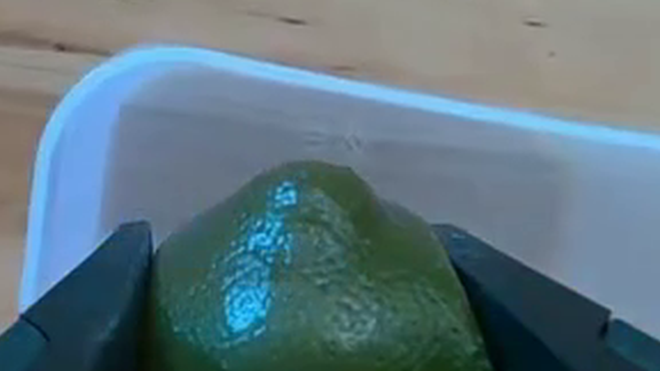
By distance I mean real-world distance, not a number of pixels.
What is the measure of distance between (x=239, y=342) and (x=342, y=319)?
0.011 meters

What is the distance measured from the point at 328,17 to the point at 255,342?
0.345 ft

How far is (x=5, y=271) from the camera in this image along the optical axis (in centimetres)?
16.8

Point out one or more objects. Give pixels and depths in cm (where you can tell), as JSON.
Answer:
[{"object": "white basket", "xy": [415, 166]}, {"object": "dull green fruit", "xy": [312, 349], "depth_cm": 7.8}]

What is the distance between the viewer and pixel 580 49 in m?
0.182

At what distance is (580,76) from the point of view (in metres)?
0.184

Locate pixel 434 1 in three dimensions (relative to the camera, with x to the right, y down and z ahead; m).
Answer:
(0.023, -0.042, 0.172)

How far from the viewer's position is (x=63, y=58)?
15.7cm

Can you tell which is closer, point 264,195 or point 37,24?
point 264,195

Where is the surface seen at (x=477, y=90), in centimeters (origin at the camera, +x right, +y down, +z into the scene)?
(3.4, -2.3, 17.9)

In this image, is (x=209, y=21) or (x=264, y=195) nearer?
(x=264, y=195)

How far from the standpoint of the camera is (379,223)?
3.51 inches

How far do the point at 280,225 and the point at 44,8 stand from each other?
0.325 feet

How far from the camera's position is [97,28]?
0.157 metres

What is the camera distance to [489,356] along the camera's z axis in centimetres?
8.8

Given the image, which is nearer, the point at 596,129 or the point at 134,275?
the point at 134,275

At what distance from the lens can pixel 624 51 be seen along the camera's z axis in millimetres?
185
